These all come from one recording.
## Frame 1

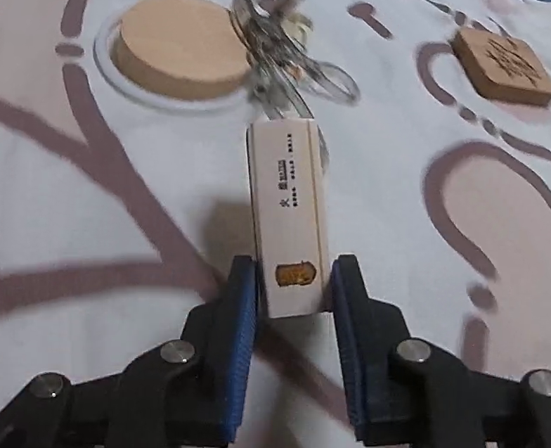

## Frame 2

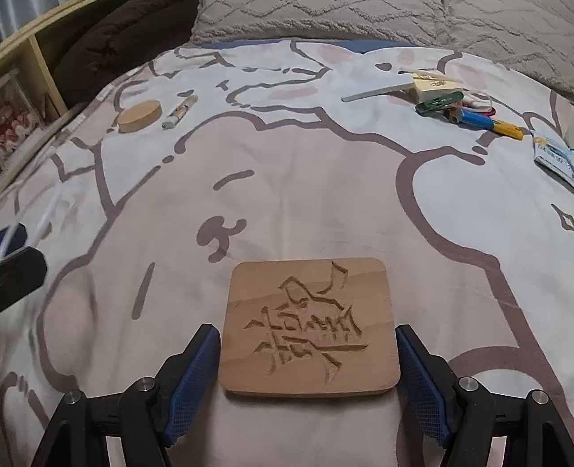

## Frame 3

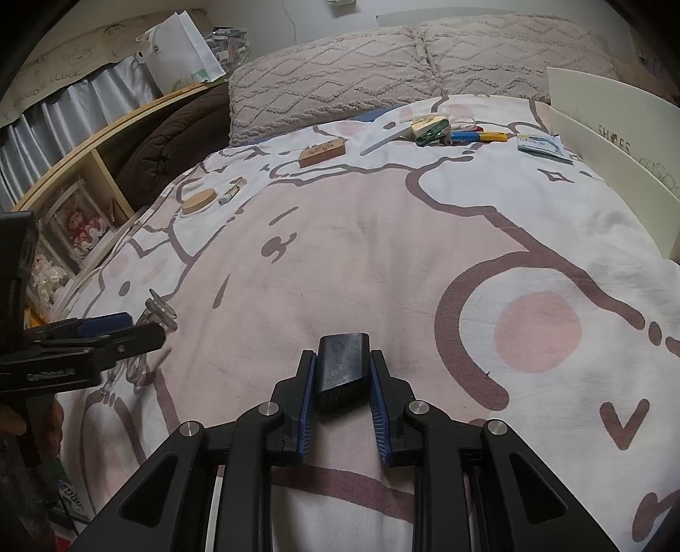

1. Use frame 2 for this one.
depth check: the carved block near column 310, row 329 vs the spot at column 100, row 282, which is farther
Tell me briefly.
Looks like the spot at column 100, row 282.
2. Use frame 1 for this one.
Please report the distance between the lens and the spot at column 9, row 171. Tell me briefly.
129 millimeters or so.
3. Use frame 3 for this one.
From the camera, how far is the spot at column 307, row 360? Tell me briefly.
106 millimeters.
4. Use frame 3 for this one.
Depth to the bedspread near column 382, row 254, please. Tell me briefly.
157 millimeters or so.
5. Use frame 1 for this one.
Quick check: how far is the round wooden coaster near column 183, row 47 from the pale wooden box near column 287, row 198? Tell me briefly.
Estimated: 101 millimeters.
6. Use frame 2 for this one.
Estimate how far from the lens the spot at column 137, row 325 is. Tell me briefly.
131 millimeters or so.
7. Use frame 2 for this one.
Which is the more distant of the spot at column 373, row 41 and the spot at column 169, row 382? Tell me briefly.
That's the spot at column 373, row 41.
